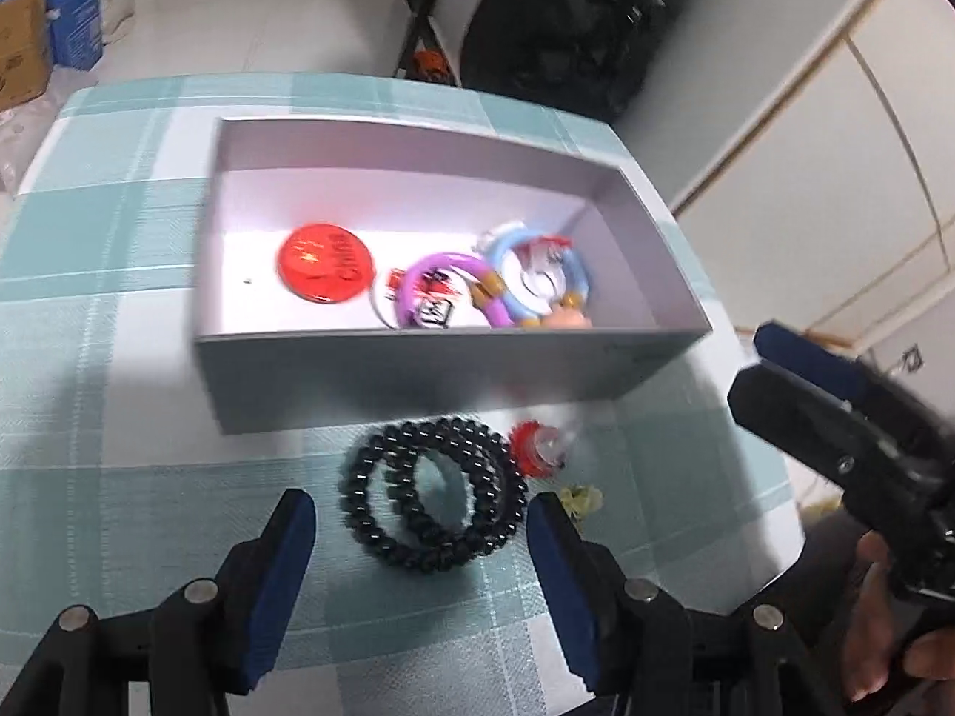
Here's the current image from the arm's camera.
### Turning the image 90 degrees counterclockwise, in which half would the red badge land, bottom or top?
bottom

### Suppose you stand behind the camera facing the same way. Which shoulder, right or left, is the red badge closer to?
left

